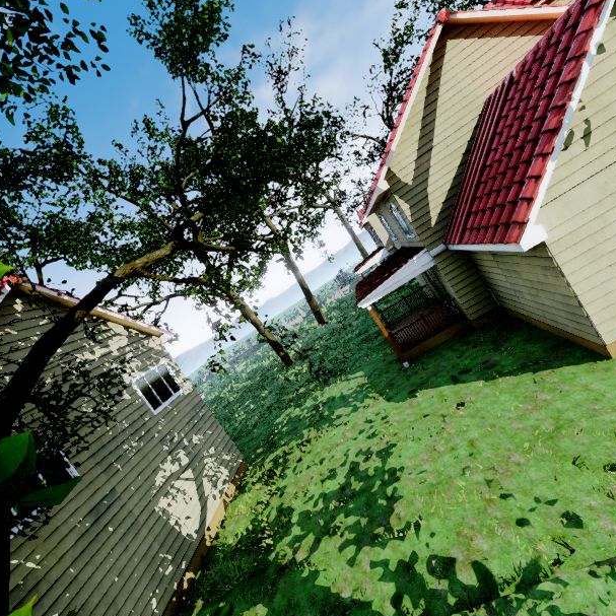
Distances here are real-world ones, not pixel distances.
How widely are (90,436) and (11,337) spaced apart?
3224 millimetres

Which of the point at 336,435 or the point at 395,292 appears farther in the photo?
the point at 395,292

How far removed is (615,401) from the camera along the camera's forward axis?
607 centimetres

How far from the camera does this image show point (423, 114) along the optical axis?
11.0 m

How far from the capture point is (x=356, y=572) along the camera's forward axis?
20.1ft

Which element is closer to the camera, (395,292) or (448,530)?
(448,530)

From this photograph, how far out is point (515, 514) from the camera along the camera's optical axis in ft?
17.6

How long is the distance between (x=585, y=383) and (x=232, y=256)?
22.0 m

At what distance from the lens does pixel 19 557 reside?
614 centimetres

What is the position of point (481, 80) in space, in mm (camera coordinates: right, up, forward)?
(5655, 7410, 10615)

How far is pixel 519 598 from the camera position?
433cm

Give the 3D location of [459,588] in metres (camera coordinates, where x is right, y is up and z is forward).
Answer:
(2.25, -4.18, 4.89)

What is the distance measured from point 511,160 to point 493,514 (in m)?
7.31

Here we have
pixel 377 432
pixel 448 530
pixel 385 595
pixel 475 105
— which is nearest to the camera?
pixel 385 595

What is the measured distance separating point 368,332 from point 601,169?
15071mm

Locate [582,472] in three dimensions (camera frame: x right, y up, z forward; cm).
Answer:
(443, -266, 532)

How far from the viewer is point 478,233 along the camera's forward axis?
8730 mm

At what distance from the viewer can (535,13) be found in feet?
32.4

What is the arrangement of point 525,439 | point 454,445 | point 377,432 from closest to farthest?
point 525,439 < point 454,445 < point 377,432

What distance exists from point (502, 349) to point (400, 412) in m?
3.60

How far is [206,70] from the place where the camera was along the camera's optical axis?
905 inches

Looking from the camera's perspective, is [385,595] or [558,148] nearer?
[385,595]

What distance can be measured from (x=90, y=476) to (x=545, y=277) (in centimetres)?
1190
